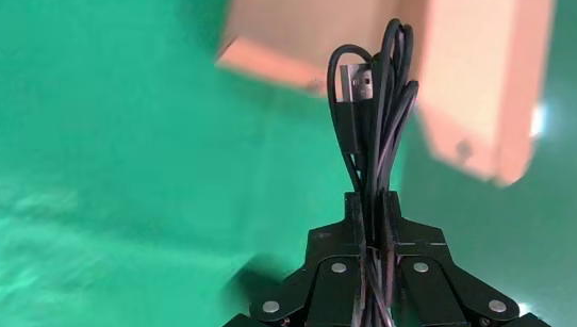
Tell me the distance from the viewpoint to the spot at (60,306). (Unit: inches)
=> 14.4 inches.
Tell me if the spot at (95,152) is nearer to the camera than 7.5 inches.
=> No.
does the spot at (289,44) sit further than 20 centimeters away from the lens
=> Yes.
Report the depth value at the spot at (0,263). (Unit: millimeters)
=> 355 millimeters.
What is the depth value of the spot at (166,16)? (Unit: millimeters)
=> 405 millimeters.
